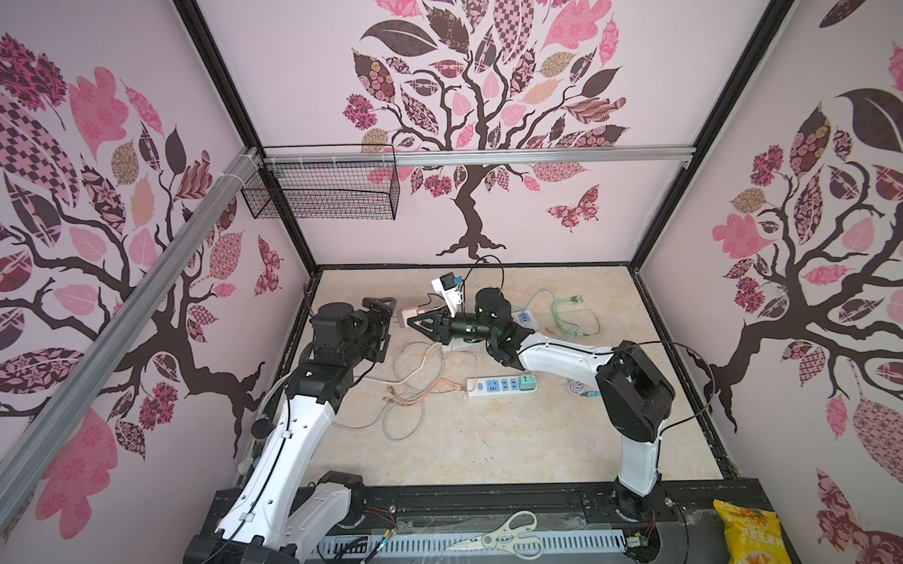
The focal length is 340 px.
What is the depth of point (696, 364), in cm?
98.7
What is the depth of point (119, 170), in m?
0.56
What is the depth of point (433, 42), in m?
0.76
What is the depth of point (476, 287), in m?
1.17
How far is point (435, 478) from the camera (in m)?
0.80
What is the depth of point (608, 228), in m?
1.19
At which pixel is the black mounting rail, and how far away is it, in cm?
(580, 507), 75.9 cm
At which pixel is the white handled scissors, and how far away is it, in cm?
(513, 534), 71.9 cm
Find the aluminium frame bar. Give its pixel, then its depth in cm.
(236, 174), 81.1 cm
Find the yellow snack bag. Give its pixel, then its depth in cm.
(752, 536), 67.9 cm
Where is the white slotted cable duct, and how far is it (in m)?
(409, 547), 0.712 m
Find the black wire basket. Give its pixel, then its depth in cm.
(355, 182), 96.8 cm
